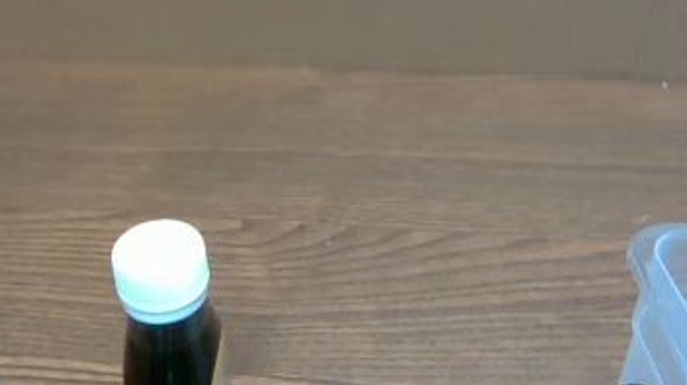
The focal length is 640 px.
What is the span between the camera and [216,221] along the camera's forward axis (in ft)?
1.300

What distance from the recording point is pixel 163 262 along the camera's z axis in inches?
7.64

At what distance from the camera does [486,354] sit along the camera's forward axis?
315mm

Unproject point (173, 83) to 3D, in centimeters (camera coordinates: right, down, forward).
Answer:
(-15.6, -10.0, 57.0)

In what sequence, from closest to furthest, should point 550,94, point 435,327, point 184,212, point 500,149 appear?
point 435,327 < point 184,212 < point 500,149 < point 550,94

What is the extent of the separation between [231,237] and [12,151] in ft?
0.676

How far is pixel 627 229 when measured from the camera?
15.94 inches

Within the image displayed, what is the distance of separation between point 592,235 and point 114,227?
11.57 inches

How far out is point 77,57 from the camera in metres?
0.608

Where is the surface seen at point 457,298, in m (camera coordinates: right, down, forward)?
(0.060, 0.057, 0.348)

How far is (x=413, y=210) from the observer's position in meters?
0.416

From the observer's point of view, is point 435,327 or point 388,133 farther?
point 388,133

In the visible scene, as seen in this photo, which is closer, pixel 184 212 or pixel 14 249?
pixel 14 249

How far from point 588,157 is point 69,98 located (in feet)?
1.405

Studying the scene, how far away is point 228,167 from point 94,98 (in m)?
0.176

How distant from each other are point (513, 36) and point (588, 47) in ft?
0.224

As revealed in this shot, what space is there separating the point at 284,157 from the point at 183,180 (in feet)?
0.253

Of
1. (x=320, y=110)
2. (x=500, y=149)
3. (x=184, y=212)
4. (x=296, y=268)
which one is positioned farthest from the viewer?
(x=320, y=110)

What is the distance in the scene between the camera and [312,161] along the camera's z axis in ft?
1.517

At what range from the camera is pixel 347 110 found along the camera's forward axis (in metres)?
0.531

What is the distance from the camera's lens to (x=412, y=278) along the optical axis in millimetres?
358

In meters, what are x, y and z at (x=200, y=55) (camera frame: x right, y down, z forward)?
(-0.138, -0.132, 0.602)

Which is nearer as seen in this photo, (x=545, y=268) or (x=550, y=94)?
(x=545, y=268)
